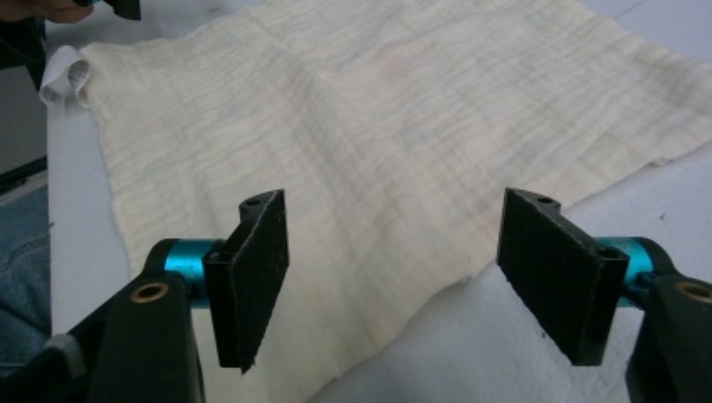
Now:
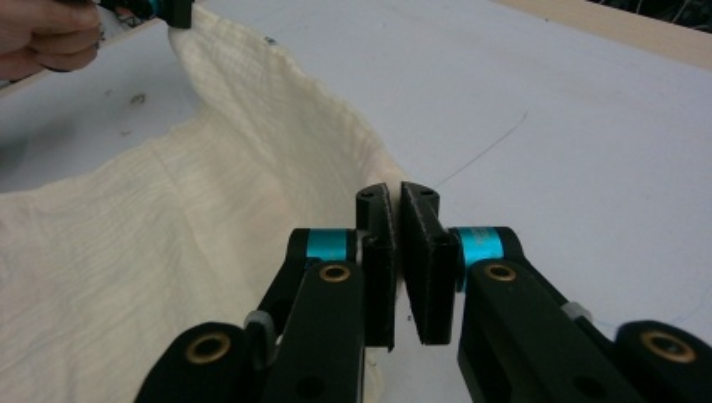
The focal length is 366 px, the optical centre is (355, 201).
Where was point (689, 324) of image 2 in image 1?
out of view
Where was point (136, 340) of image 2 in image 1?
[269, 158]
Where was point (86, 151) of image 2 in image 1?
[173, 21]
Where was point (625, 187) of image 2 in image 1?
out of view
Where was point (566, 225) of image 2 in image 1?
out of view
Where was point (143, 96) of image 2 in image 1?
out of view
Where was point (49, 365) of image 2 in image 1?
[173, 180]
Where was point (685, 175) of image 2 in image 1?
out of view
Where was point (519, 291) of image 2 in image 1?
on the gripper
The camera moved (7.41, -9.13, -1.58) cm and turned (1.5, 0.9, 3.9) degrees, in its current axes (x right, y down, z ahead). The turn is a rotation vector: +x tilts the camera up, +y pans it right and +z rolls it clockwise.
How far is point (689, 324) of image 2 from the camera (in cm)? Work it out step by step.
Match in image 1: out of view, so can't triangulate
Depth ≈ 15.6 cm
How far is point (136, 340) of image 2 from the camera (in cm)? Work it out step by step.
Match in image 1: (269, 158)
Lens distortion: small
Corrected for the turn = (269, 158) rotated by (-1.5, -0.9, -3.9) degrees = (261, 174)
Disparity in y = 174 - 340 = -166 px
Pixels from centre = 174 - 201 = -27 px
Depth = (focal length · move down - pixels from centre · move ahead) / disparity = (366 · (-9.13) - (-27) · (-1.58)) / (-166) = (-3341.58 - 42.66) / (-166) = -3384.24 / (-166) = 20.4 cm
